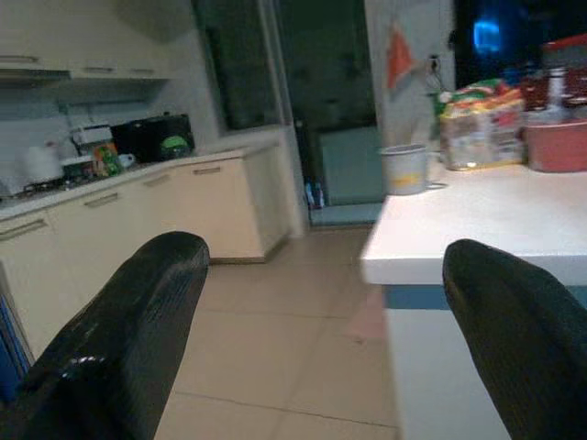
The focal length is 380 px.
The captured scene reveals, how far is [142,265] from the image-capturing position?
7.7 centimetres

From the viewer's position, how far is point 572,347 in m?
0.059

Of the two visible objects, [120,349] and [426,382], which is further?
[426,382]

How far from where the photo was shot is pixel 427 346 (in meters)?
0.432

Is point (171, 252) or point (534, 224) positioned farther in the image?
point (534, 224)

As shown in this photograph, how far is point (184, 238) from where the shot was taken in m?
0.092

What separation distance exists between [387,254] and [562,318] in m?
0.372

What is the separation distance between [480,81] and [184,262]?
35.85 inches

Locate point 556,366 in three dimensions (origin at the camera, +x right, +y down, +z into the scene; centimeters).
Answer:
(4.3, 2.4, 6.1)

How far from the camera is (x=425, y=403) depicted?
46.4 centimetres

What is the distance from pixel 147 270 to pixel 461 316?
75 mm

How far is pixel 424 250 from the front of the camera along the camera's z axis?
1.380ft

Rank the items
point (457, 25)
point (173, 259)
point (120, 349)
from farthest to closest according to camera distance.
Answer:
point (457, 25), point (173, 259), point (120, 349)

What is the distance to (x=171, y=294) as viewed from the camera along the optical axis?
0.250 ft

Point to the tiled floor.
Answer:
(275,347)

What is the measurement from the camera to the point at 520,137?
689 millimetres

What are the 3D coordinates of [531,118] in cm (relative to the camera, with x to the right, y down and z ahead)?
(43.2, -18.3, 68.0)

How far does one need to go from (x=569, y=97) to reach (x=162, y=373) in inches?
31.40
